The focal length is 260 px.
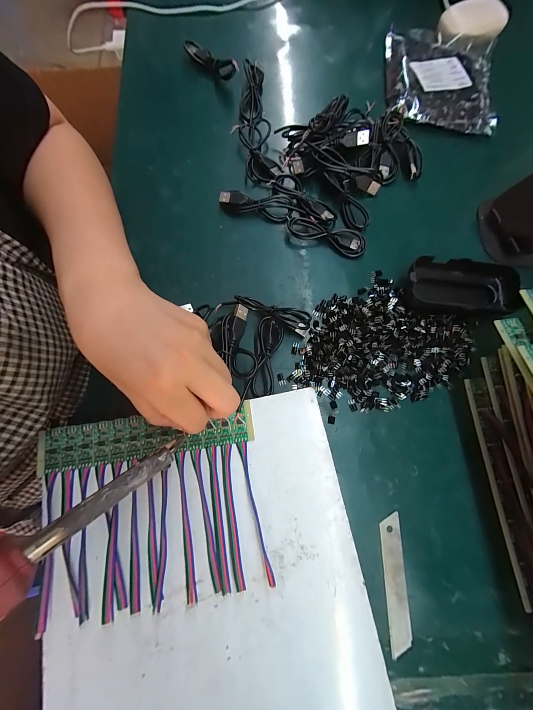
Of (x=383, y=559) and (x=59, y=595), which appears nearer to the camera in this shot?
(x=59, y=595)

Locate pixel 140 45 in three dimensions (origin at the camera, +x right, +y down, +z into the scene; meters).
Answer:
(-0.168, -0.415, 0.351)

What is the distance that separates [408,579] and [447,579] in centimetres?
3.4

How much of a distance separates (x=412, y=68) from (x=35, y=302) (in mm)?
508

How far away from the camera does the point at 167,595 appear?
0.18m

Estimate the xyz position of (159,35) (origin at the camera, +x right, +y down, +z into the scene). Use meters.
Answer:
(-0.145, -0.433, 0.354)

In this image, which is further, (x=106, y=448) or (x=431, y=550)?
(x=431, y=550)

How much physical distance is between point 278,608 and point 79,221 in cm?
31.5

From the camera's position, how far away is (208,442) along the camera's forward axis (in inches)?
8.24

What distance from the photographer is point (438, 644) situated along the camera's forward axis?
0.688ft

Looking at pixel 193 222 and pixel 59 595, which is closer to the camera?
pixel 59 595

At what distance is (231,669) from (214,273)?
317 mm

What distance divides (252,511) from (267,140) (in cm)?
40.6

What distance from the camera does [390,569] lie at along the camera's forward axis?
0.726ft

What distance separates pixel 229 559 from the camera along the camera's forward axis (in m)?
0.19

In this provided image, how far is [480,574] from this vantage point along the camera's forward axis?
225 millimetres

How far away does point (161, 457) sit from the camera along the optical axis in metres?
0.18

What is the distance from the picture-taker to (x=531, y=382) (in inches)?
7.62

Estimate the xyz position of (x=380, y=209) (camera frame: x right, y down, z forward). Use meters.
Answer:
(0.135, -0.173, 0.310)

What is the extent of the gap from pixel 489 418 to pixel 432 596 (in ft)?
0.54

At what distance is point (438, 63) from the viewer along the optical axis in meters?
0.34
